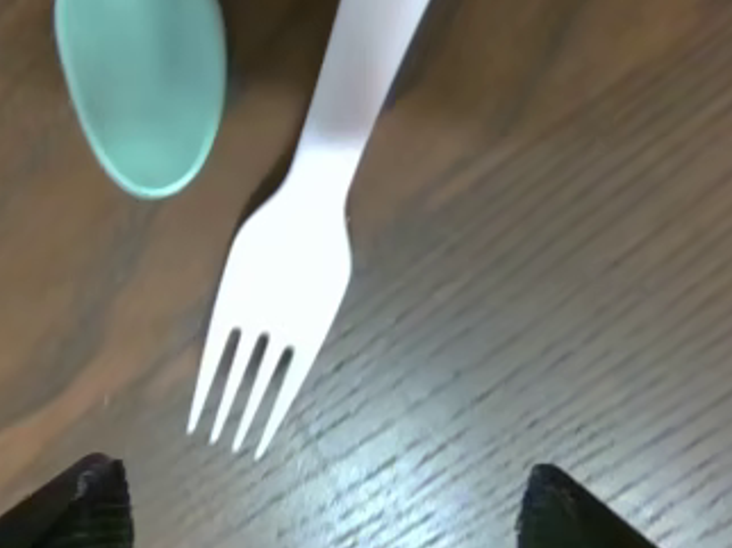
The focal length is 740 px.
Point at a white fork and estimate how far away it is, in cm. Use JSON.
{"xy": [321, 208], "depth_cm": 15.5}
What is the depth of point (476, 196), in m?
0.153
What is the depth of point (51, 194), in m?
0.162
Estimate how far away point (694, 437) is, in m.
0.161
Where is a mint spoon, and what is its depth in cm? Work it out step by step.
Pixel: (137, 39)
Endpoints: (55, 22), (221, 22)
Apparent size = 221 - 55 = 166 px
Actual size: about 3.3 cm
Depth = focal length * actual size / apparent size = 740 * 3.3 / 166 = 14.7 cm
